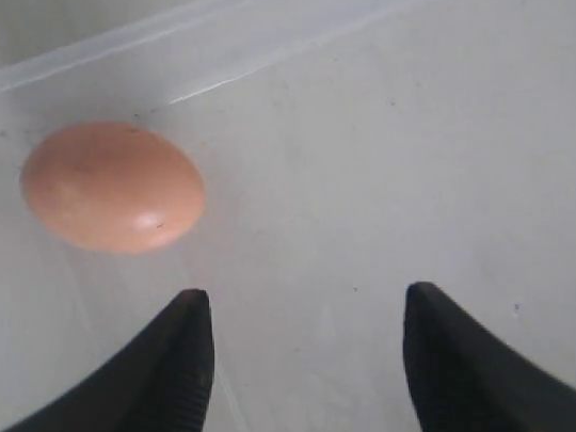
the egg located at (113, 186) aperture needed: 5.6 centimeters
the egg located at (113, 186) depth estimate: 15.7 centimeters
